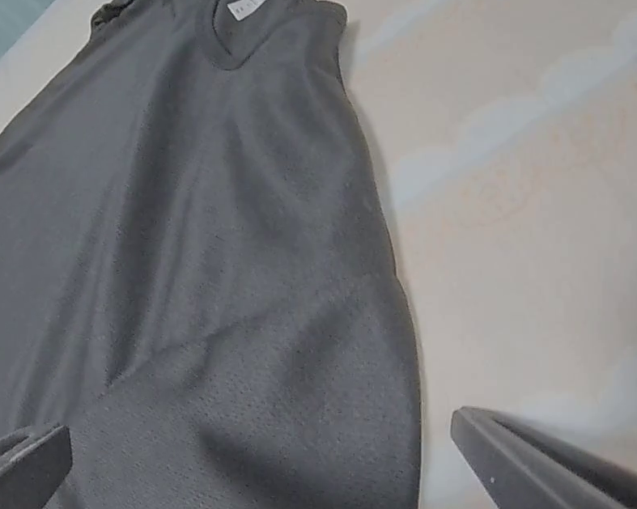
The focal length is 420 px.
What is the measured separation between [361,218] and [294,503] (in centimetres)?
8.0

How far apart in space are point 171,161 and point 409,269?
0.14 metres

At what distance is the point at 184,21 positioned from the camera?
10.50 inches

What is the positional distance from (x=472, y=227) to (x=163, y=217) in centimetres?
13.2

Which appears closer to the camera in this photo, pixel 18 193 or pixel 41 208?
pixel 41 208

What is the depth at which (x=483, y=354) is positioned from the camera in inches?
3.88

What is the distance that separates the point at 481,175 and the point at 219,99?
139 mm

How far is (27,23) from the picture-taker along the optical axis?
1315 mm

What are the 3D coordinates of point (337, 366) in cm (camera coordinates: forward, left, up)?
(10.8, -0.5, -2.9)

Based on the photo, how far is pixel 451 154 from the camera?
0.409ft

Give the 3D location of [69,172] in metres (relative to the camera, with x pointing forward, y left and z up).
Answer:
(0.260, 0.176, 0.057)

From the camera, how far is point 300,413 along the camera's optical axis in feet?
0.35

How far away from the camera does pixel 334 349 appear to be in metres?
0.11

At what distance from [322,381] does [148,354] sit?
74 mm

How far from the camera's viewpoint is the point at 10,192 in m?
0.32

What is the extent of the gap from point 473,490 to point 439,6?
0.17m

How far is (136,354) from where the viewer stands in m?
0.15

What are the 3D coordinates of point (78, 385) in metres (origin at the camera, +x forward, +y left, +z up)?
(0.155, 0.099, -0.058)

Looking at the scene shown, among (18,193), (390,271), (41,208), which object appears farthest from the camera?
(18,193)

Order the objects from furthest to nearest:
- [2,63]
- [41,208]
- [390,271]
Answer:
1. [2,63]
2. [41,208]
3. [390,271]

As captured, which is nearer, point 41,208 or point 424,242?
point 424,242

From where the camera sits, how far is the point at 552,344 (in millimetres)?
92
